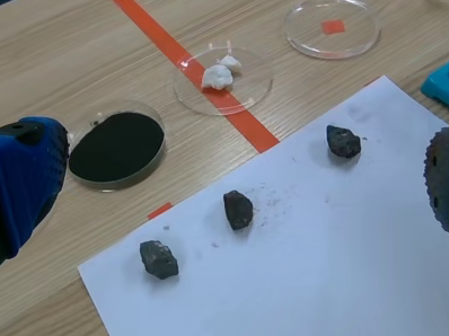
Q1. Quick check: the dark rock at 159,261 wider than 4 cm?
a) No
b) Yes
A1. a)

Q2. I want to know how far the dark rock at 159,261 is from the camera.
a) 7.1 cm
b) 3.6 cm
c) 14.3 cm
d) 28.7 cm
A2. d)

